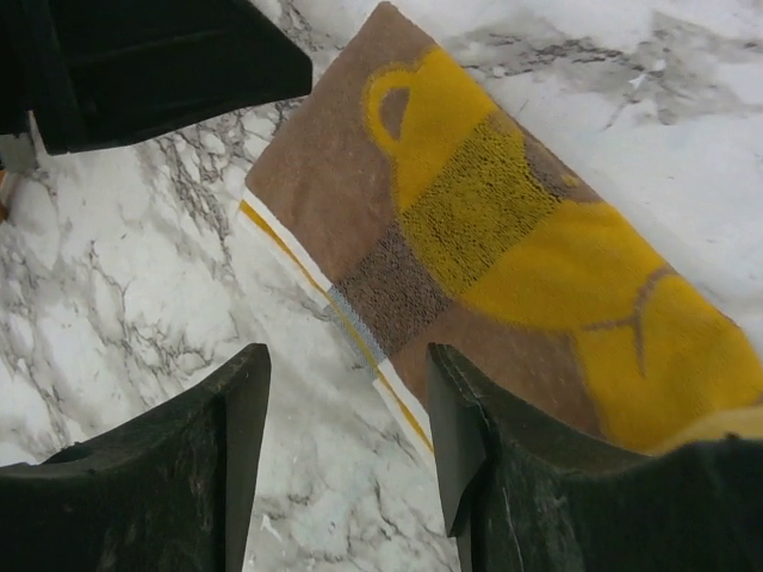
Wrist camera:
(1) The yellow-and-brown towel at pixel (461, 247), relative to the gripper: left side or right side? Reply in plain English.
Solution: right
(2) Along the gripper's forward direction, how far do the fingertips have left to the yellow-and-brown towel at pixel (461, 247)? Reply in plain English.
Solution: Looks like 3.1 in.
